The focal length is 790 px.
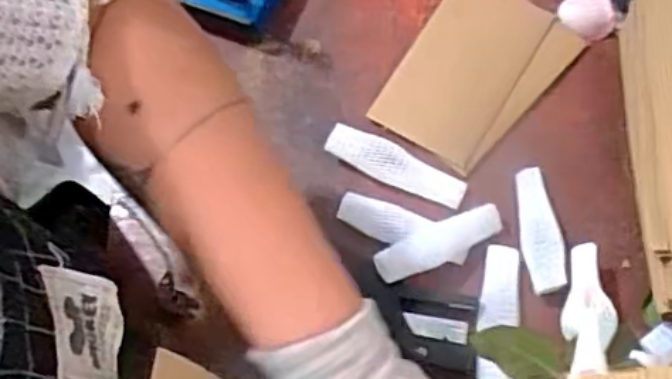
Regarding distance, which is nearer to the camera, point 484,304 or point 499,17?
point 484,304

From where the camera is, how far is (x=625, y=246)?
20.25 inches

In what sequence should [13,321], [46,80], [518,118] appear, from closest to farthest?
[13,321] < [46,80] < [518,118]

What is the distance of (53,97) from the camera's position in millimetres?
357

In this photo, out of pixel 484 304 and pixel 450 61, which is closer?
pixel 484 304

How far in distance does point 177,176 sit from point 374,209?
20.5 cm

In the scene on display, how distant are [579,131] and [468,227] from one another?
11.9 centimetres

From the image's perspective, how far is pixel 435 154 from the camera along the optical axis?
0.547m

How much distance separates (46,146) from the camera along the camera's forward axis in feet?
1.220

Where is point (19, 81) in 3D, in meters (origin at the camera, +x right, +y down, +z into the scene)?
(-0.127, -0.043, 0.327)

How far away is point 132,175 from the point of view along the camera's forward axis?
0.357 m

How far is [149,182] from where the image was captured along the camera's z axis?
0.354 m

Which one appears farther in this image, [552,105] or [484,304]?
[552,105]

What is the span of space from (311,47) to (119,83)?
0.257 meters

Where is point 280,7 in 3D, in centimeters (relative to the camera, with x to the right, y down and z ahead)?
(-4.2, -13.8, 60.5)

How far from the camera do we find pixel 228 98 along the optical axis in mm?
365

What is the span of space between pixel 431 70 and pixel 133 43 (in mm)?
275

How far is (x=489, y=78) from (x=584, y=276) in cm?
16.5

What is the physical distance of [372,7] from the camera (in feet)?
1.975

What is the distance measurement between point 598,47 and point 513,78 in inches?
2.87

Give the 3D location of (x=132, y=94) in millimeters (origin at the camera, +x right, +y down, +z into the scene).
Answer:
(-87, -41, 347)

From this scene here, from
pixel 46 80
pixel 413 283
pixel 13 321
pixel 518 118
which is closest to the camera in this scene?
pixel 13 321

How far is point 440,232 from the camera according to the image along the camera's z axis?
20.16 inches
